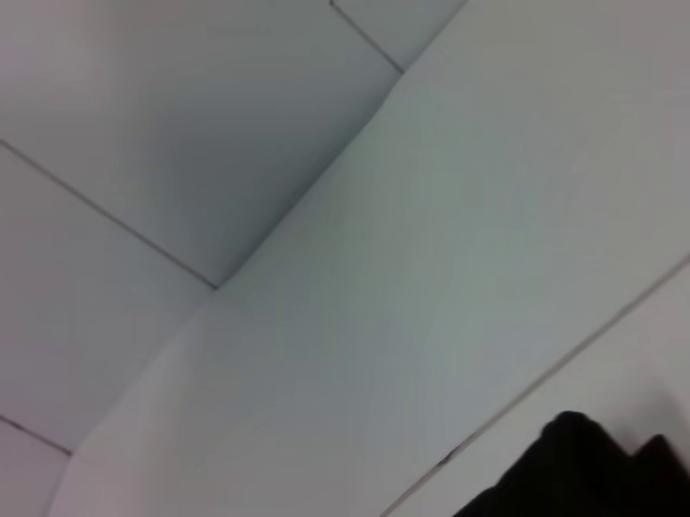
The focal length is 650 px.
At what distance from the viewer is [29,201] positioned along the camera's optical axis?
84.3 cm

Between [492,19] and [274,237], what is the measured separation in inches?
15.22

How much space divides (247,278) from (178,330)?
0.168 metres

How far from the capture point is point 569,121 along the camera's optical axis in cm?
44.3

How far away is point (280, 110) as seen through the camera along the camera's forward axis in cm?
81.0

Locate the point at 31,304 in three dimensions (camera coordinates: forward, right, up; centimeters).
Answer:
(92.0, -44.6, -6.2)

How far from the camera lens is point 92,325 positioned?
3.099 feet

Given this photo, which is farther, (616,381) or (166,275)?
(166,275)

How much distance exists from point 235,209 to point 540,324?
1.955ft

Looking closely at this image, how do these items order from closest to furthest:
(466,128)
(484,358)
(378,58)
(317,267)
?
(484,358) → (466,128) → (317,267) → (378,58)

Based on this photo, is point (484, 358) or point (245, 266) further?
point (245, 266)

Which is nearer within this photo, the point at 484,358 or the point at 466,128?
the point at 484,358

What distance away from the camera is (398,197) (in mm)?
608

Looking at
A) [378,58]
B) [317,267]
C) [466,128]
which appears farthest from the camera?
[378,58]

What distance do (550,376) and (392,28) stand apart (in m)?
0.570

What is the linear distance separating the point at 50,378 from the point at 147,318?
0.185m

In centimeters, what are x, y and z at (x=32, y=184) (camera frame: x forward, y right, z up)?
(83.1, -40.1, 9.5)

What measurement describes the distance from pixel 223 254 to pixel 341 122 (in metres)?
0.248

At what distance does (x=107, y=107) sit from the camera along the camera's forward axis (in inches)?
31.10

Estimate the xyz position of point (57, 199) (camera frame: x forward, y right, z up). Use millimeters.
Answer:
(844, -376, 78)

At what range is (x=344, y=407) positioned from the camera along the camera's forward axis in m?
0.459

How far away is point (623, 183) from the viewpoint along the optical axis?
0.358 m

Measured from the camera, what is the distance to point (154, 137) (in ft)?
2.670
